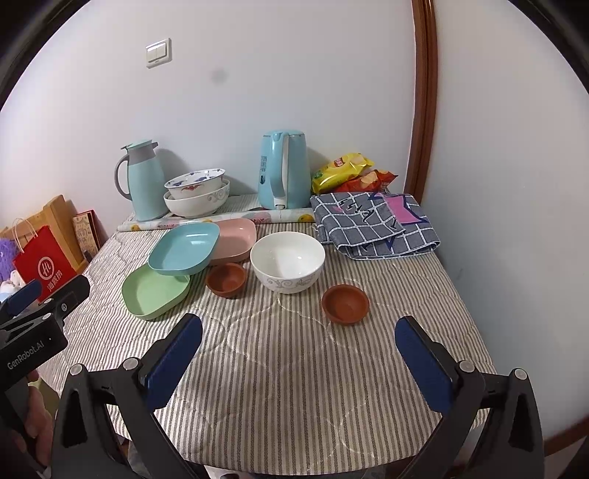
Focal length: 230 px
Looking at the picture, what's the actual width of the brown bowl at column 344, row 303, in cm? 7.3 centimetres
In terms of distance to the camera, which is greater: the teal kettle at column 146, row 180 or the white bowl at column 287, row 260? The teal kettle
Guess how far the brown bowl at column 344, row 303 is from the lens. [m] 0.350 metres
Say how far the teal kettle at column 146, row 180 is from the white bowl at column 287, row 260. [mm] 487 millimetres
